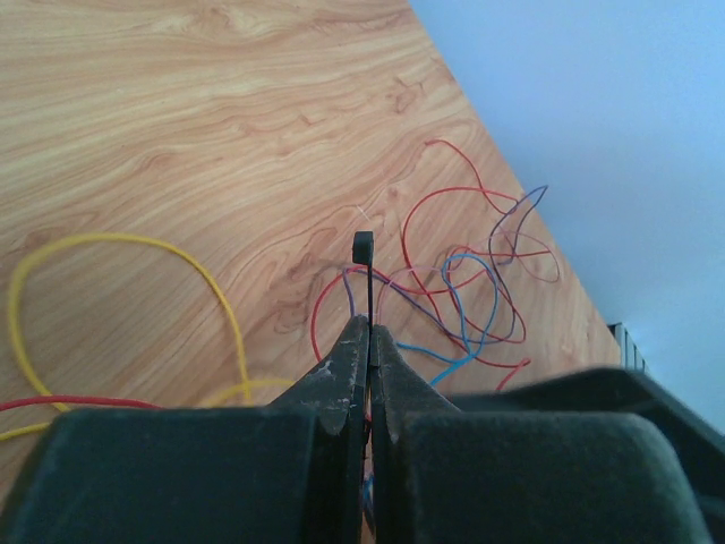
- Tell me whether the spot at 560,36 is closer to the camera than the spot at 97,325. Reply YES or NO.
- NO
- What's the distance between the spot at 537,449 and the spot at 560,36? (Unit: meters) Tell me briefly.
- Around 0.595 metres.
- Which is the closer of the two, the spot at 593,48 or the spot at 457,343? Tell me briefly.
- The spot at 457,343 is closest.
